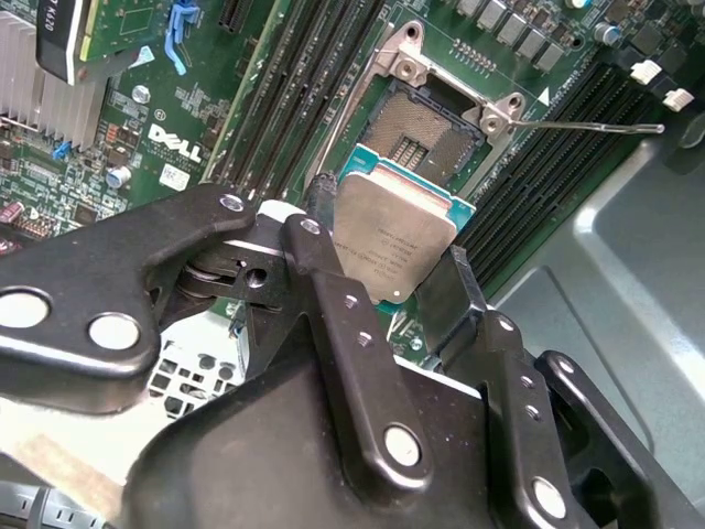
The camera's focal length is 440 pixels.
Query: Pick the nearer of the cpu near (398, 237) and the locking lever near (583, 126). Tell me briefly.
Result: The cpu, by the look of it.
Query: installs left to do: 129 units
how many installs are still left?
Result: there are 129 units left to install.
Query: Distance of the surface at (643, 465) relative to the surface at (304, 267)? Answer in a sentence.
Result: They're about 83 mm apart.
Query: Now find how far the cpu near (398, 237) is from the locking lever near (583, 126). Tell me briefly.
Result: approx 112 mm
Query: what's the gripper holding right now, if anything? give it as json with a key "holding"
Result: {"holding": "cpu"}
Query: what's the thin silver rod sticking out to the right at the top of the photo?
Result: it's a metal lever on the socket's frame.
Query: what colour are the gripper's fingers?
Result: black
